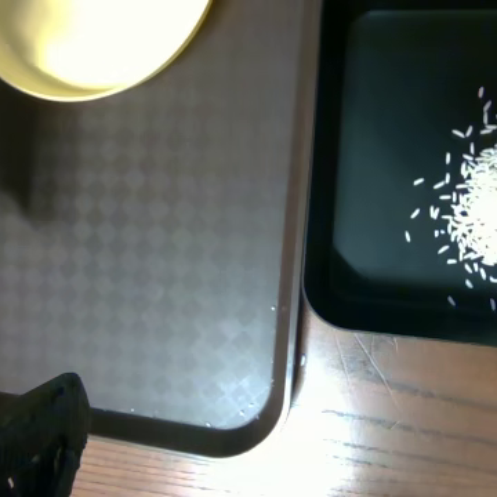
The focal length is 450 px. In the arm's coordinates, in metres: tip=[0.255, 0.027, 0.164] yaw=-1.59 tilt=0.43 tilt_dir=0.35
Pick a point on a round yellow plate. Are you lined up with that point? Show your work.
Round yellow plate: at (72, 49)
Where the gripper would land: (349, 297)
Error right in the picture ≈ -0.176 m
Error up in the picture ≈ 0.156 m
Picture right, in the arm's axes = (cos(yaw), sin(yaw)) = (cos(-1.59), sin(-1.59)) = (-0.019, -1.000)
Picture up, in the arm's axes = (-sin(yaw), cos(yaw)) = (1.000, -0.019)
Move = error right * picture right + error up * picture up = -0.176 * (-0.019, -1.000) + 0.156 * (1.000, -0.019) = (0.159, 0.173) m
New position = tip + move = (0.255, 0.027) + (0.159, 0.173) = (0.414, 0.200) m
Length of the move = sqrt(0.159^2 + 0.173^2) = 0.235 m
Lined up (within 0.02 m)? 0.235 >= 0.02, so no
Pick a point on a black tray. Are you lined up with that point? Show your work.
Black tray: at (412, 53)
Where the gripper would land: (349, 297)
Error right in the picture ≈ 0.035 m
Error up in the picture ≈ 0.141 m
Picture right, in the arm's axes = (cos(yaw), sin(yaw)) = (cos(-1.59), sin(-1.59)) = (-0.019, -1.000)
Picture up, in the arm's axes = (-sin(yaw), cos(yaw)) = (1.000, -0.019)
Move = error right * picture right + error up * picture up = 0.035 * (-0.019, -1.000) + 0.141 * (1.000, -0.019) = (0.140, -0.038) m
New position = tip + move = (0.255, 0.027) + (0.140, -0.038) = (0.395, -0.011) m
Length of the move = sqrt(0.140^2 + (-0.038)^2) = 0.145 m
Lined up (within 0.02 m)? 0.145 >= 0.02, so no
